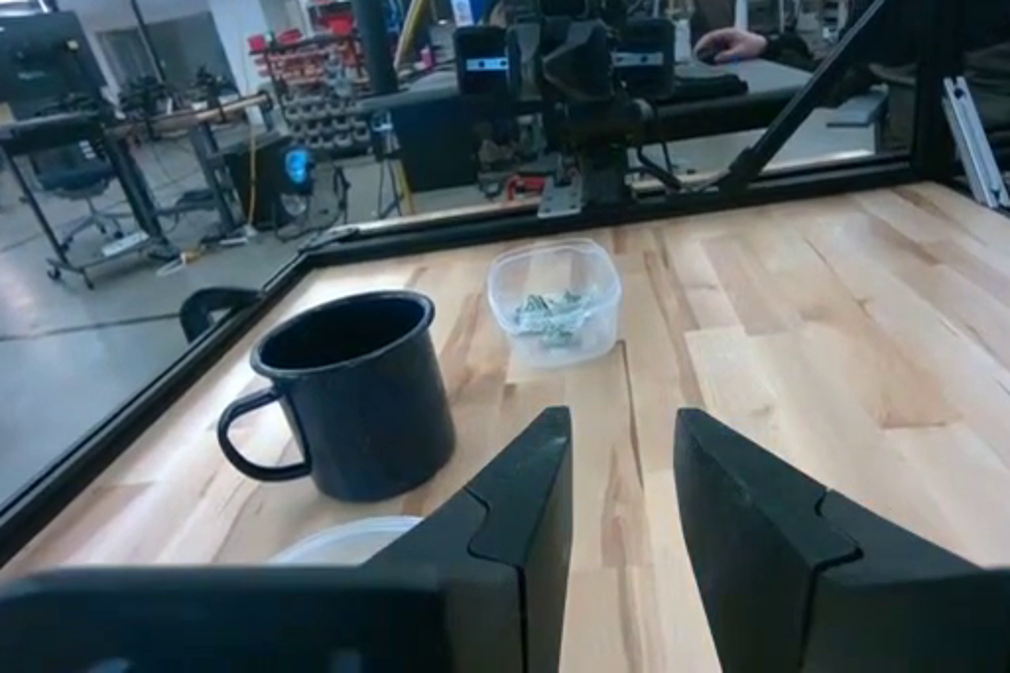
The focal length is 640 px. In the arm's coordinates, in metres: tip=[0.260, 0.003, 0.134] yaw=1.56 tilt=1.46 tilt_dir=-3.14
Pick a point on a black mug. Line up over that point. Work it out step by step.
Black mug: pixel (349, 414)
Spot straight below the gripper: below the picture
Error right in the picture ≈ -0.118 m
Error up in the picture ≈ 0.140 m
Picture right, in the arm's axes = (cos(yaw), sin(yaw)) = (cos(1.56), sin(1.56)) = (0.011, 1.000)
Picture up, in the arm's axes = (-sin(yaw), cos(yaw)) = (-1.000, 0.011)
Move = error right * picture right + error up * picture up = -0.118 * (0.011, 1.000) + 0.140 * (-1.000, 0.011) = (-0.141, -0.116) m
New position = tip + move = (0.260, 0.003) + (-0.141, -0.116) = (0.119, -0.113) m
Length of the move = sqrt((-0.141)^2 + (-0.116)^2) = 0.183 m
Lined up before the move (within 0.02 m)? 0.183 >= 0.02, so no
